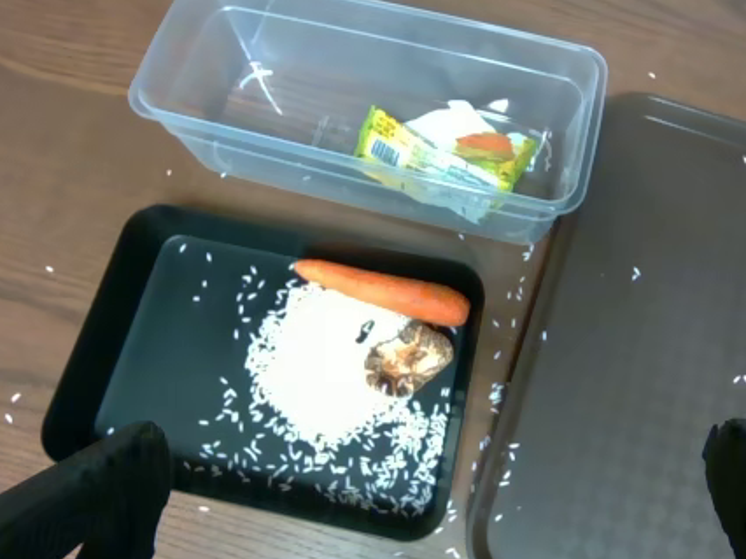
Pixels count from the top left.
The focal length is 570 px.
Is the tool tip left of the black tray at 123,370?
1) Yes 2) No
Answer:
2)
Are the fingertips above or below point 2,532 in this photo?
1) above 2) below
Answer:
1)
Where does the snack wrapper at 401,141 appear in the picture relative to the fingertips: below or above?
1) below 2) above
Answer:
2)
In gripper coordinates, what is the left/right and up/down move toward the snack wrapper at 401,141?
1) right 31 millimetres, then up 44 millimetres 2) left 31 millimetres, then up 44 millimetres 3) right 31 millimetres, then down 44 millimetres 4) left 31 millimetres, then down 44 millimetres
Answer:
4)
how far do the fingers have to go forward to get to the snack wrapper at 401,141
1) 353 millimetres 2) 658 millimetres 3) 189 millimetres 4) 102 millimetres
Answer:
1)
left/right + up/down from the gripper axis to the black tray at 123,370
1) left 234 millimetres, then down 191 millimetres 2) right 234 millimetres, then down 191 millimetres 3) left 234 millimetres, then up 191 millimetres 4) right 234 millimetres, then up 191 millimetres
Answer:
1)
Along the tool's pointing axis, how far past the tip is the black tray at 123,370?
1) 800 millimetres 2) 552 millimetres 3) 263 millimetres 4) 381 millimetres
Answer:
3)
